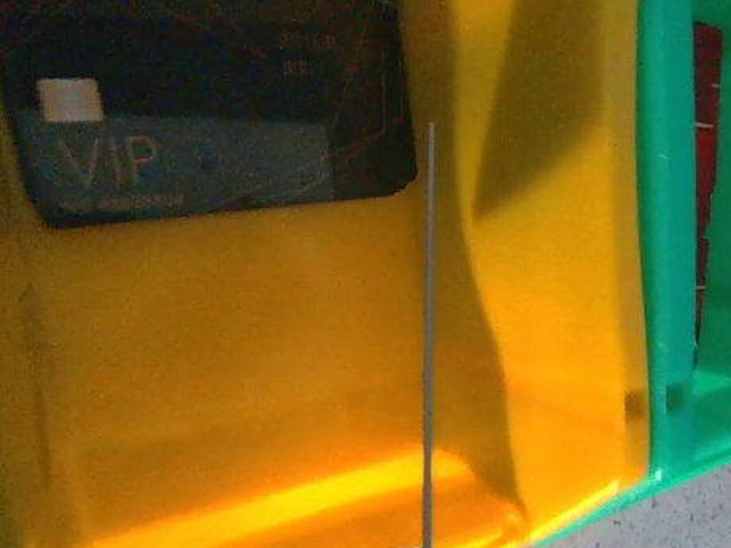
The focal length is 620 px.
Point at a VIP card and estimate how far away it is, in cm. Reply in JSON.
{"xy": [197, 132], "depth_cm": 14.3}
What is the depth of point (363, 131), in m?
0.161
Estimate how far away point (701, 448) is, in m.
0.195
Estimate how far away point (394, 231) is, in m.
0.173
